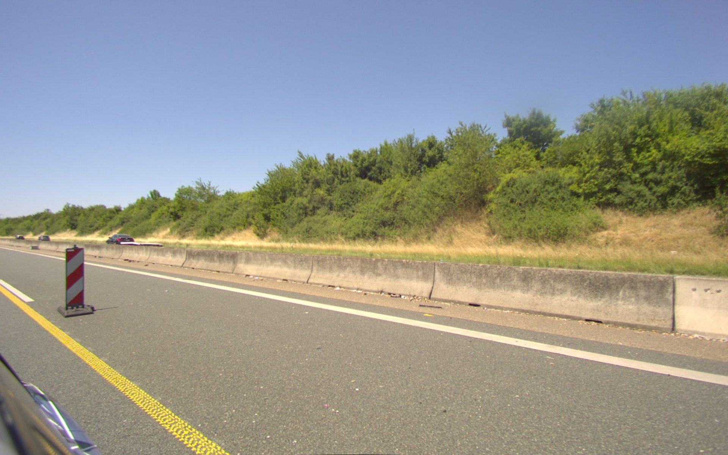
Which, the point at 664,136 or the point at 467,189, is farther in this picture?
the point at 467,189

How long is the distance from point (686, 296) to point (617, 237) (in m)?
22.2

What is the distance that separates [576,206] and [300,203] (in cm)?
3039

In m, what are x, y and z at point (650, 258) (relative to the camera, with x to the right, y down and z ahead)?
(15.07, 1.60, 19.52)

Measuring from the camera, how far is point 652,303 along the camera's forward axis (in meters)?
5.65

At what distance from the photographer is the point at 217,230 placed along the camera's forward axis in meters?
56.4

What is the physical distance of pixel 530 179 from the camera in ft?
99.3

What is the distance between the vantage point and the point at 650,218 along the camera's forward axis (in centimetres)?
2463

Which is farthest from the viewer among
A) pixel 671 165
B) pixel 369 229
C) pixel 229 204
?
pixel 229 204

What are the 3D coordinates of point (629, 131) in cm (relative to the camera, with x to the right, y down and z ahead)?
(1915, -649, 2670)

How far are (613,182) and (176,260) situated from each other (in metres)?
28.8

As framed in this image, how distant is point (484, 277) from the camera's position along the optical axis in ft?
24.5

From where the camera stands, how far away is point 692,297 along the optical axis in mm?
5410

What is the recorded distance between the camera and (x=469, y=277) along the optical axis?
759 cm

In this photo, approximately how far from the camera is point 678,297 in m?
5.49

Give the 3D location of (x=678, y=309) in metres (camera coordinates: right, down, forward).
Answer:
(4.62, 1.18, 5.46)

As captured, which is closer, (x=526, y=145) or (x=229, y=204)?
(x=526, y=145)

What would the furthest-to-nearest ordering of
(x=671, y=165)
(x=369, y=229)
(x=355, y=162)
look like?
(x=355, y=162), (x=369, y=229), (x=671, y=165)

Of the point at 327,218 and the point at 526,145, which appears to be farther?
the point at 327,218

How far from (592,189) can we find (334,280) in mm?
25040

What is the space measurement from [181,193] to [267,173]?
99.0ft

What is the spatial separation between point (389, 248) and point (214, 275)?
62.5 ft

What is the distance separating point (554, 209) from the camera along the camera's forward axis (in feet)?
91.0
